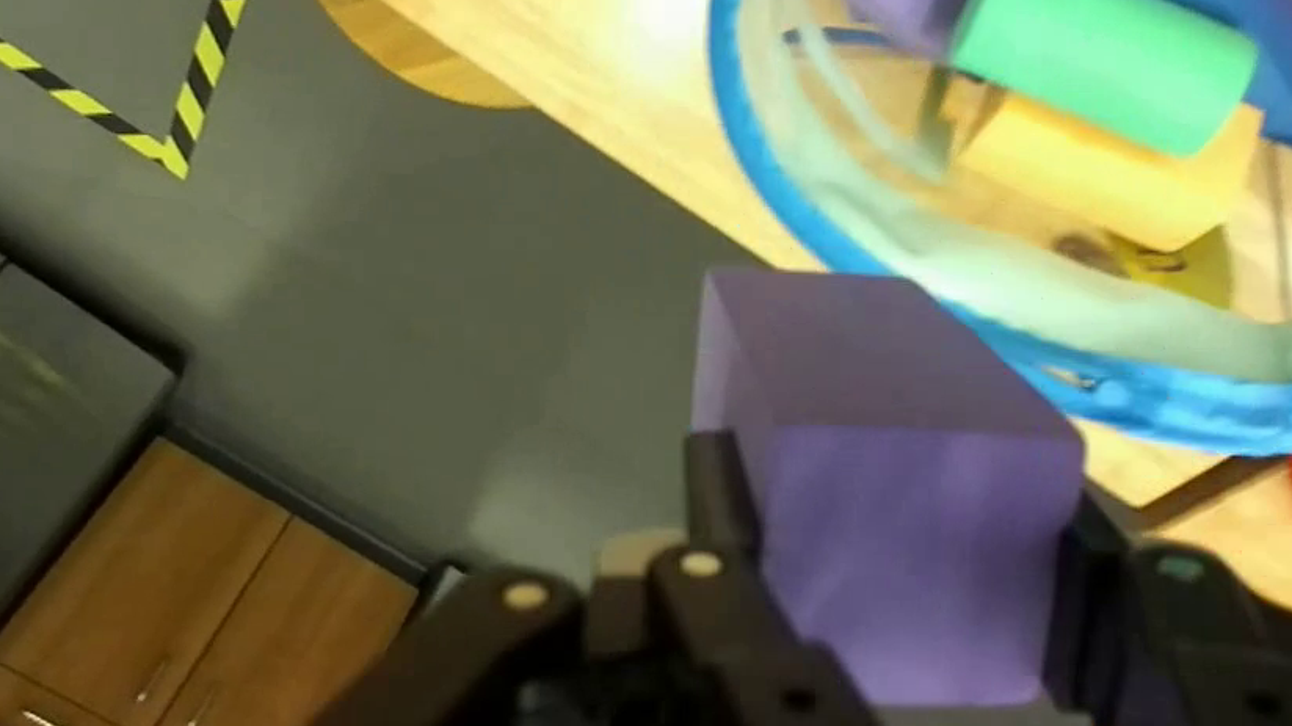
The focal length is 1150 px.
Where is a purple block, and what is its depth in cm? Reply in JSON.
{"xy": [911, 460], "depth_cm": 13.6}
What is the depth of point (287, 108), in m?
1.999
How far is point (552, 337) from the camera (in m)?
2.196
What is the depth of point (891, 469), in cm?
13.6
